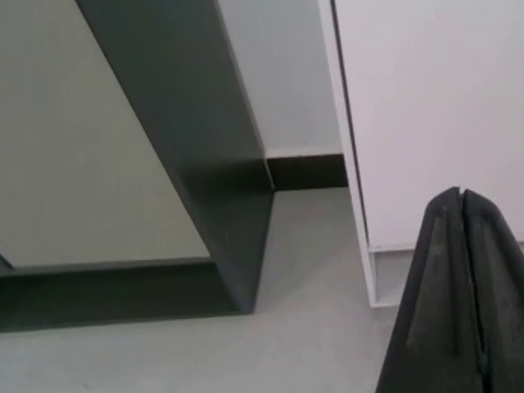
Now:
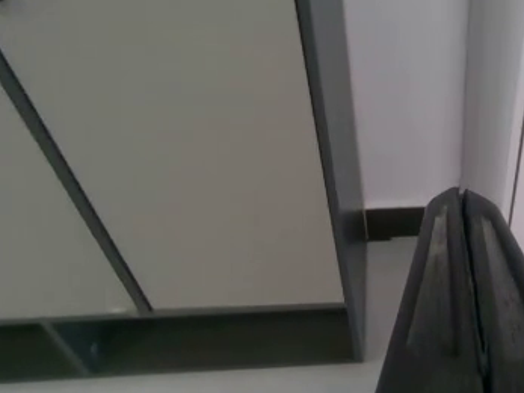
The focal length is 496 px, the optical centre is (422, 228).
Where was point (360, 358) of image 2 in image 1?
[248, 311]
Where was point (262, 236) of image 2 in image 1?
[99, 194]
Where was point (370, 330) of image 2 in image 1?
[263, 282]
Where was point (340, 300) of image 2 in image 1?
[205, 254]
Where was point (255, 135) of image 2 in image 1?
[53, 89]
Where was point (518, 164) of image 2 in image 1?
[350, 112]
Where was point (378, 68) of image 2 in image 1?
[247, 9]
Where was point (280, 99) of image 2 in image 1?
[64, 49]
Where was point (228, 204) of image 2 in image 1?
[52, 162]
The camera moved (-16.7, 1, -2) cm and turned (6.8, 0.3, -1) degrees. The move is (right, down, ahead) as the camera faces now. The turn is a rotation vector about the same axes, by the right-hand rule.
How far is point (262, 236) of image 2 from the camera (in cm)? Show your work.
Match in image 1: (99, 194)
Lens distortion: small
Corrected for the turn = (99, 194) rotated by (-6.8, -0.3, 1) degrees = (96, 247)
Shift in x = 96 - 262 = -166 px
Pixels from centre = 96 - 422 = -326 px
Depth = (focal length × move right - pixels from centre × move ahead) / shift = (496 × (-16.7) - (-326) × (-2)) / (-166) = (-8283.2 - 652) / (-166) = -8935.2 / (-166) = 53.8 cm
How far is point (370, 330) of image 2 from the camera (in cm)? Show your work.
Match in image 1: (263, 282)
Lens distortion: small
Corrected for the turn = (263, 282) rotated by (-6.8, -0.3, 1) degrees = (255, 340)
Shift in x = 255 - 370 = -115 px
Pixels from centre = 255 - 422 = -167 px
Depth = (focal length × move right - pixels from centre × move ahead) / shift = (496 × (-16.7) - (-167) × (-2)) / (-115) = (-8283.2 - 334) / (-115) = -8617.2 / (-115) = 74.9 cm
